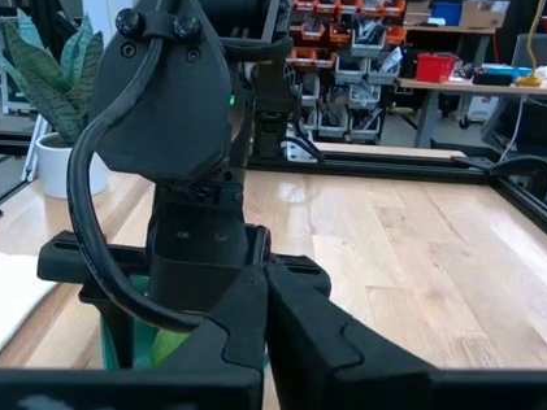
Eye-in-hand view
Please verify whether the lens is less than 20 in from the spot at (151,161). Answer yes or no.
Yes.
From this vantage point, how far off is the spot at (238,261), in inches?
About 8.4 in.
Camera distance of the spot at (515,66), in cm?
About 262.9 cm.
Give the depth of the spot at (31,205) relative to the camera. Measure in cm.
About 54.8 cm.
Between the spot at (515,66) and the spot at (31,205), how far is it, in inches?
About 111.0 in.
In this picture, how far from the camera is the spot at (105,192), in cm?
About 60.5 cm.
